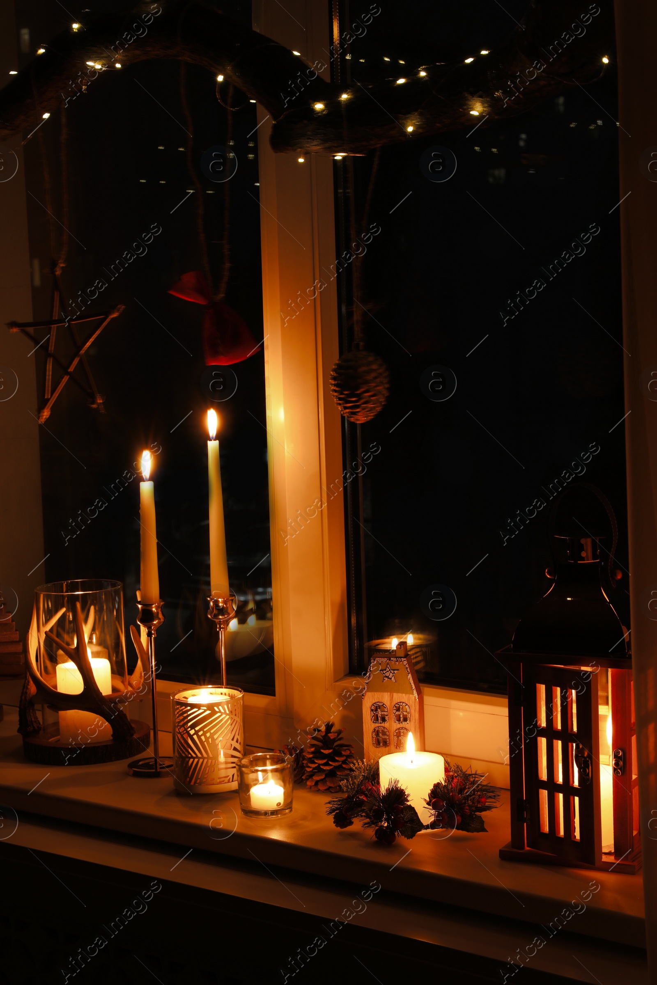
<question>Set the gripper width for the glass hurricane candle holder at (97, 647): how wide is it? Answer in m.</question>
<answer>Best guess: 0.10 m.</answer>
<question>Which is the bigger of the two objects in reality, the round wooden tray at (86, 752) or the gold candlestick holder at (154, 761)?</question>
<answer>That's the gold candlestick holder.</answer>
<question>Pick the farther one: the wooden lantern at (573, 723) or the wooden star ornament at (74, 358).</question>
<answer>My answer is the wooden star ornament.</answer>
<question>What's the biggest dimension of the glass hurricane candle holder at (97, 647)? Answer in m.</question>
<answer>Around 0.18 m long.</answer>
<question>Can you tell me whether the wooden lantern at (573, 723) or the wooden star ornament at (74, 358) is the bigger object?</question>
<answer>That's the wooden lantern.</answer>
